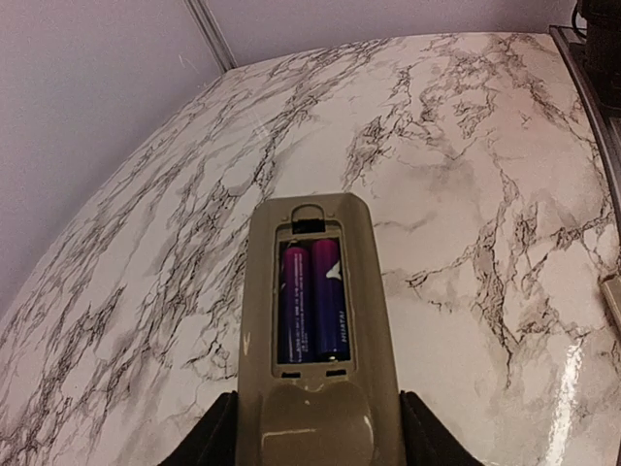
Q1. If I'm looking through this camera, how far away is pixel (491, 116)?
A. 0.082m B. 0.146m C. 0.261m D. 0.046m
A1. C

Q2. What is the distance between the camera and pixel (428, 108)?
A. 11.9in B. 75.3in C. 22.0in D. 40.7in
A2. A

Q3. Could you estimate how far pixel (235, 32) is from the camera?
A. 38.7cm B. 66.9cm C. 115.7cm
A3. B

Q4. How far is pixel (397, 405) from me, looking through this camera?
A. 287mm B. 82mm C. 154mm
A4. B

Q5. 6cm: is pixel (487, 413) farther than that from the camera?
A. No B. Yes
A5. B

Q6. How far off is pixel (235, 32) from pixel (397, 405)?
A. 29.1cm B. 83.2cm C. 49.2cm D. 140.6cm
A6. B

